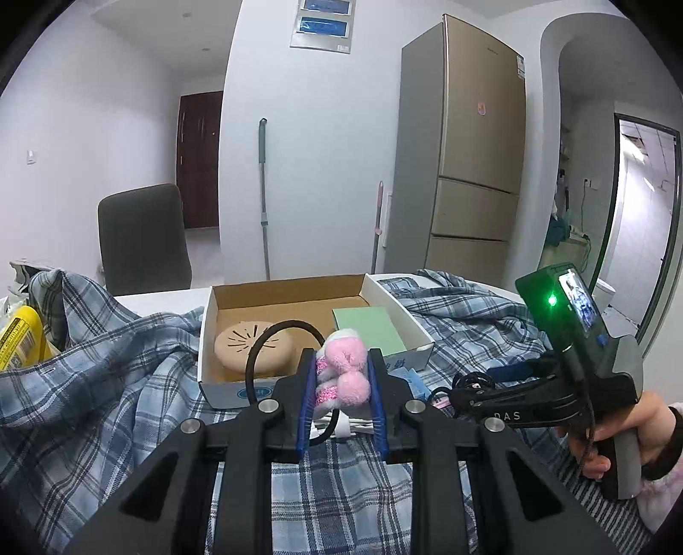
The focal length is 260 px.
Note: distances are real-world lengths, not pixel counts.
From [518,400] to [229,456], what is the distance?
17.3 cm

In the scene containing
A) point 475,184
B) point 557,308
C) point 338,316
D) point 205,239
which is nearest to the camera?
point 557,308

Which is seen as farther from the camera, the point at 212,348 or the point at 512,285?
the point at 512,285

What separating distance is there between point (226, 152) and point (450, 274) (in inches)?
47.82

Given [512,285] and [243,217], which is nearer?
[243,217]

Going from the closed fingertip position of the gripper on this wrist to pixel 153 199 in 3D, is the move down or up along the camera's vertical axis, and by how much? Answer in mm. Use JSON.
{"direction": "up", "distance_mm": 357}

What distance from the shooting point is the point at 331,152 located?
1.264m

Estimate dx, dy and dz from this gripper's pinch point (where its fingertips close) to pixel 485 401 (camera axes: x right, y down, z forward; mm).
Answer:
(111, 52, 36)

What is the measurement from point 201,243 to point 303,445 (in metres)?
3.645

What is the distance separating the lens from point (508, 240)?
1.169 metres

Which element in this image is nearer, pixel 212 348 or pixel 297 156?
pixel 212 348

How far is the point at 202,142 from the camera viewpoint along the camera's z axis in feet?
10.015

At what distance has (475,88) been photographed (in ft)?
2.531

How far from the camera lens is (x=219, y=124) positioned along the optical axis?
9.815 feet

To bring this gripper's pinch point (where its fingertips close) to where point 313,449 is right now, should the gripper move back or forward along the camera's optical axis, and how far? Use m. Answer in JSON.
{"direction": "forward", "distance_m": 0.058}

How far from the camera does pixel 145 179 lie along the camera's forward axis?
224.6cm

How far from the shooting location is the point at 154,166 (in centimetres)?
242.1

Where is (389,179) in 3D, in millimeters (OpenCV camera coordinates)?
(275, -619, 1398)

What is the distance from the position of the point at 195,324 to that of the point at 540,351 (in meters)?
0.472

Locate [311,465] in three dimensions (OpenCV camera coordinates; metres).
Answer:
(-0.024, 0.143, 0.175)

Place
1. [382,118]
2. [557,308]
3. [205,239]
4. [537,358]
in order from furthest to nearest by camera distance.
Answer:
[205,239] → [382,118] → [537,358] → [557,308]

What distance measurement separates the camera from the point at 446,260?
112.1 centimetres

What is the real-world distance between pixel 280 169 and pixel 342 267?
2.233 feet

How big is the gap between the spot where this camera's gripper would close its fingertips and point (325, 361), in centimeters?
2.0

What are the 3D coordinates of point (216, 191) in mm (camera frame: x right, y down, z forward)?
(-1867, -1448, 3432)

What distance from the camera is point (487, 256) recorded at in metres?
1.174

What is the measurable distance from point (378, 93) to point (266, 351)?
4.875 ft
